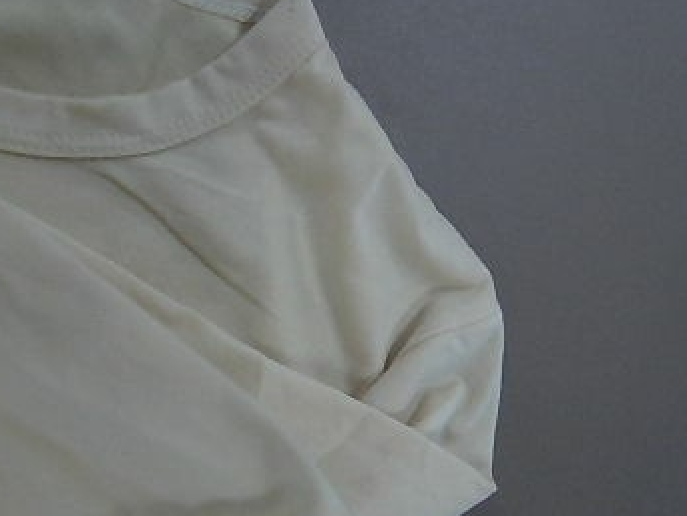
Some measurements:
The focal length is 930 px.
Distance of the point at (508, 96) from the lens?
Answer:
From the lens, the point at (508, 96) is about 33.5 cm away.
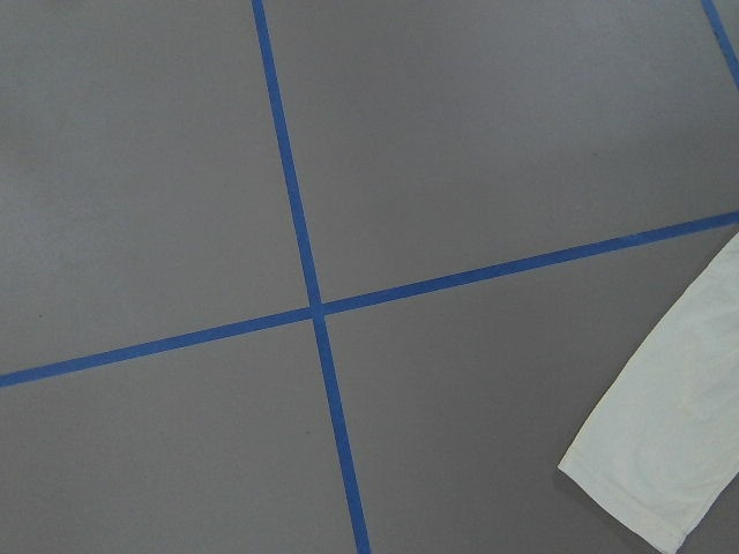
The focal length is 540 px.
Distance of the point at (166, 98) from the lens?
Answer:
From the lens, the point at (166, 98) is about 48.8 cm away.
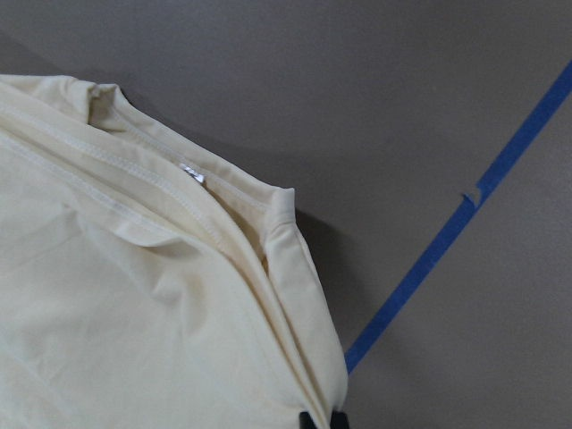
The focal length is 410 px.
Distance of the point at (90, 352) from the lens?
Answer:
From the lens, the point at (90, 352) is about 23.2 cm away.
